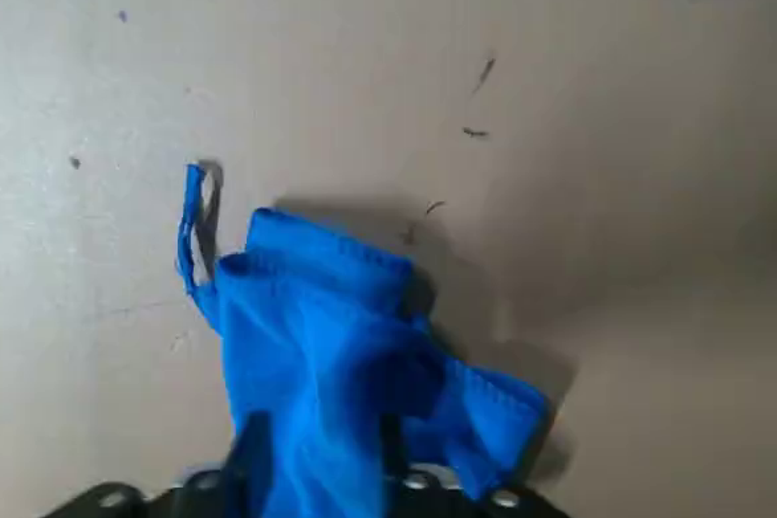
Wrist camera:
| the blue cloth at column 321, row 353 z-depth | 16 centimeters |
| Image-frame vertical shift to point the gripper at the blue cloth | up |
